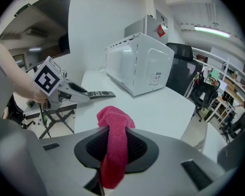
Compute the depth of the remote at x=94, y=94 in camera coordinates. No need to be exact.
I'd say 24 centimetres.

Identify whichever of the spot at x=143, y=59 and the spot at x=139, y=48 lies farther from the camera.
The spot at x=143, y=59, I'd say.

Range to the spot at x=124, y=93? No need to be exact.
32 centimetres, roughly.

